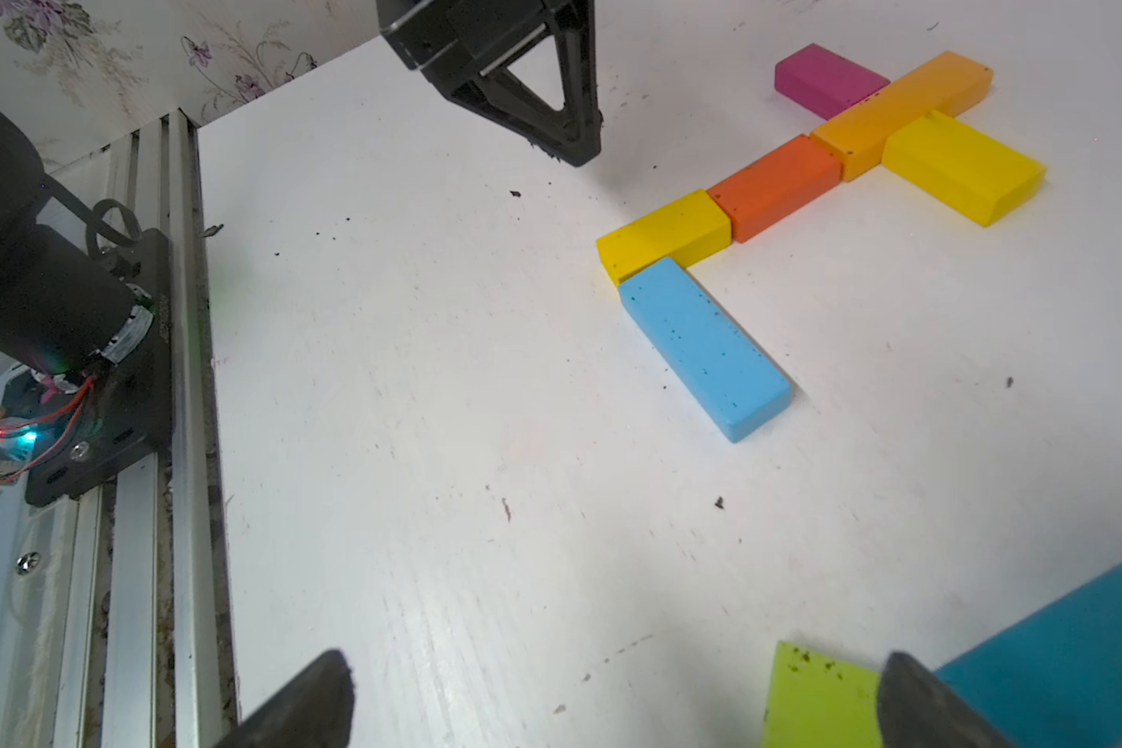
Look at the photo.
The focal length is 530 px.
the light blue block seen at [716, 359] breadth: 3 cm
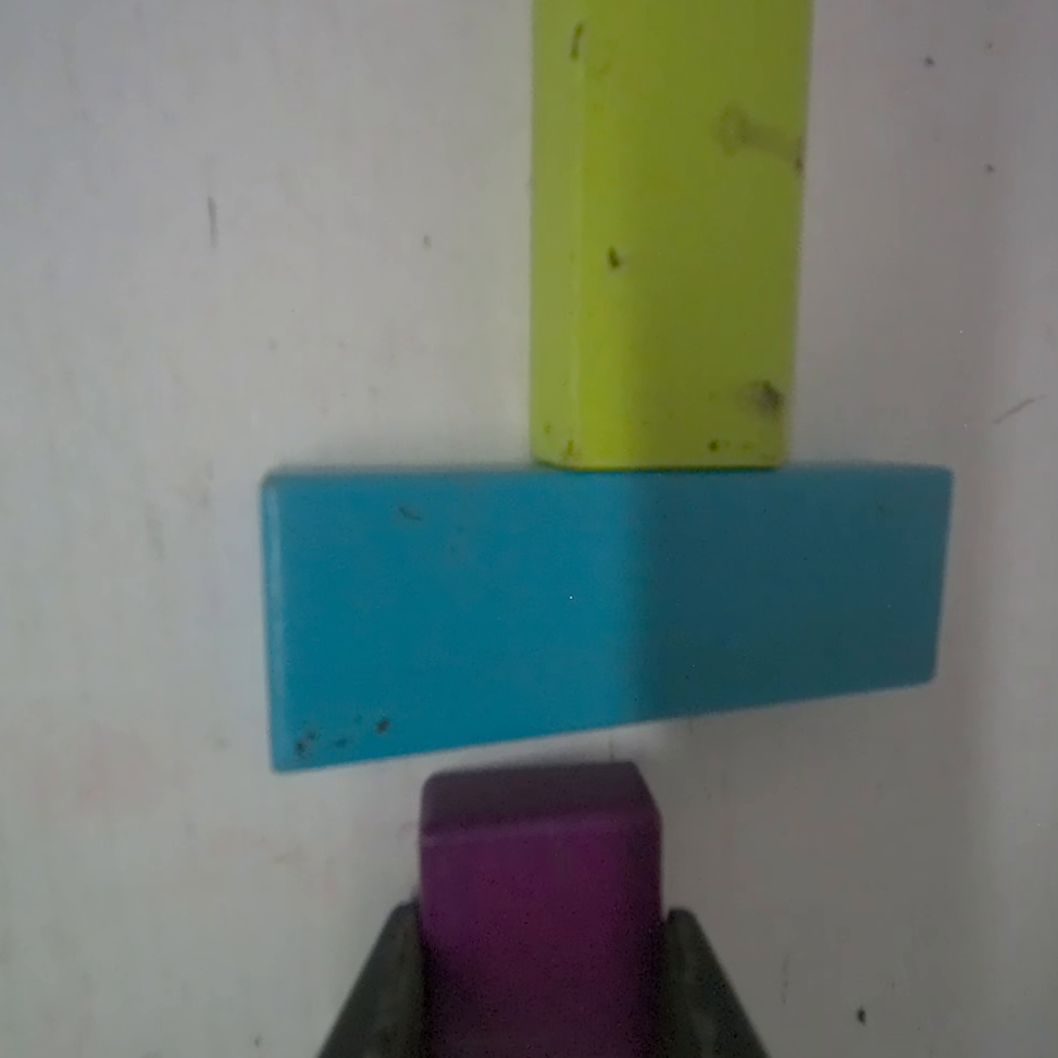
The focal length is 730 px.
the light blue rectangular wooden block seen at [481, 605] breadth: 3 cm
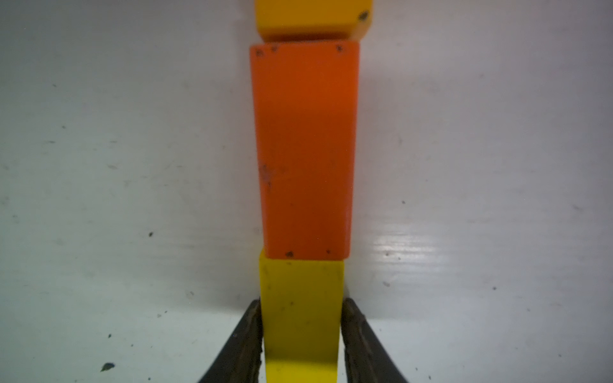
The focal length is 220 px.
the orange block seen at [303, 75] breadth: 3 cm
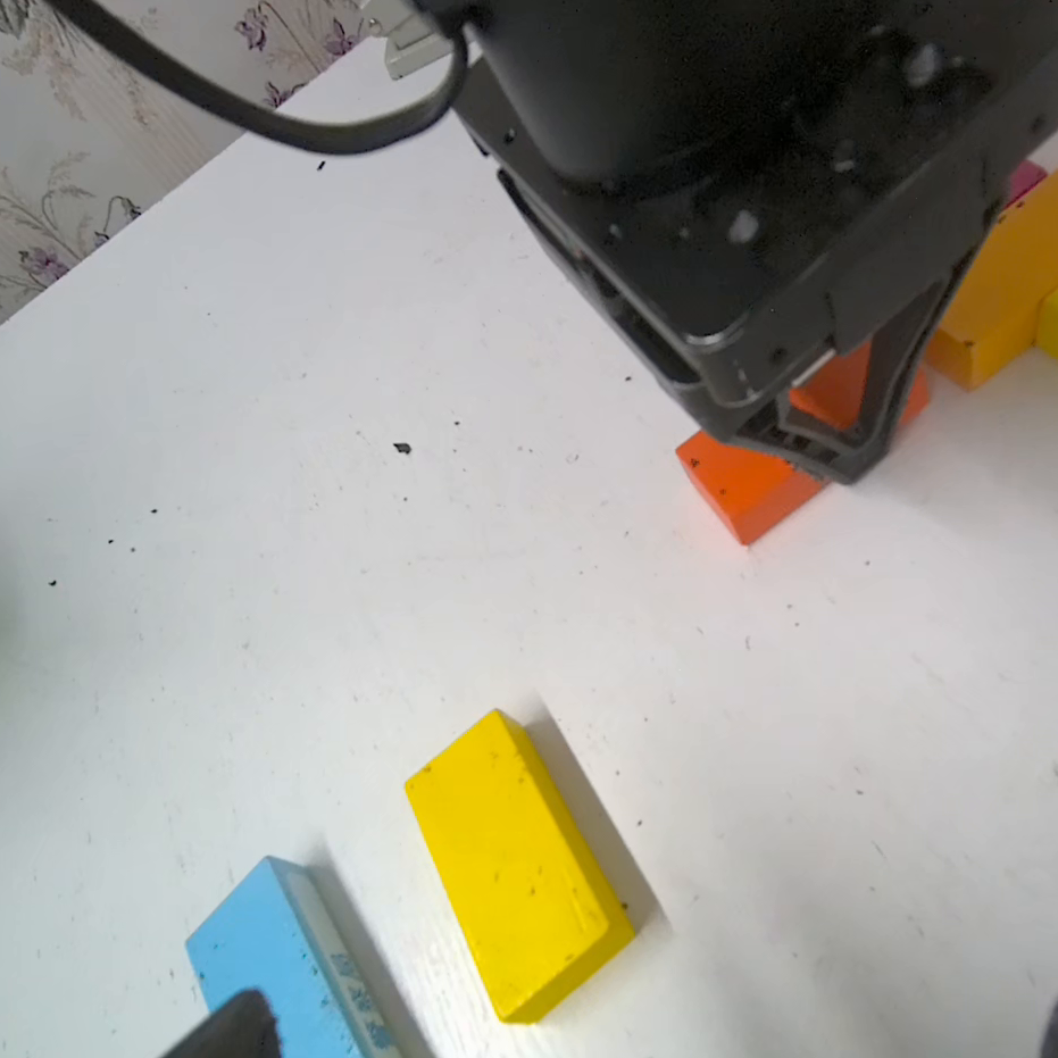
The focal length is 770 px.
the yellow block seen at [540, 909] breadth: 3 cm
